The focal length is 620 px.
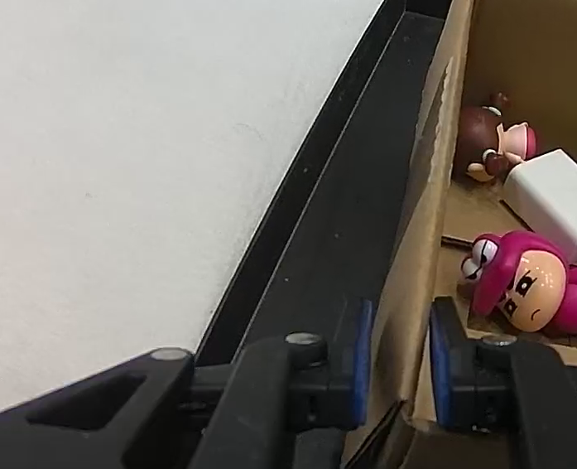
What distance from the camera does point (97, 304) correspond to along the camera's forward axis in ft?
0.854

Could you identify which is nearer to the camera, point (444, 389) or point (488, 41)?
point (444, 389)

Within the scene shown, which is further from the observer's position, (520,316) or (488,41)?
(488,41)

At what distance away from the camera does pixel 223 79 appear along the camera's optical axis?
1.146 feet

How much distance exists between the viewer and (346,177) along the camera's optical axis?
30.3cm

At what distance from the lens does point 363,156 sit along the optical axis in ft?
1.022

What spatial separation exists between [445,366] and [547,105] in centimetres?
21.7

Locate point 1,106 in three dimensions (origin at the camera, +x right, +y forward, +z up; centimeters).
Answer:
(-17.6, 33.8, 7.1)

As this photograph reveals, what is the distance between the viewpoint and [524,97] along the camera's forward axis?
279 millimetres

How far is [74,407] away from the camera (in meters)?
0.085

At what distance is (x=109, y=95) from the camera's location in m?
0.342

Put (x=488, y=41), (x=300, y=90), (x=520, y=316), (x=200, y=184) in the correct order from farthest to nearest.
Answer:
(x=300, y=90) → (x=200, y=184) → (x=488, y=41) → (x=520, y=316)

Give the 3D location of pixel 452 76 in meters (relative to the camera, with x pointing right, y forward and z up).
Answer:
(0.054, 0.196, 0.053)

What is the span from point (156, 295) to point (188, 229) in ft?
0.122

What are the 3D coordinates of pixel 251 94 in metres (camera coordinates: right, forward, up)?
(-0.022, 0.341, 0.078)

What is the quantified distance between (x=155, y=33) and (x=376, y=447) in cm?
30.9

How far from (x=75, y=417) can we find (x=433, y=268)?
0.097 m

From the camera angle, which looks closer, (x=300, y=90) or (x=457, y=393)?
(x=457, y=393)

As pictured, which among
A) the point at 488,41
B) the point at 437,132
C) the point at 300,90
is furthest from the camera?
the point at 300,90

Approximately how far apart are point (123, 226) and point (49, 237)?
38 millimetres

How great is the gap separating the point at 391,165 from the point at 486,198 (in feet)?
0.174

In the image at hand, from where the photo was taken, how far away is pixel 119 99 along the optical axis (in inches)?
13.36

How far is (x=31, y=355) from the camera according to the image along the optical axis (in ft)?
0.803
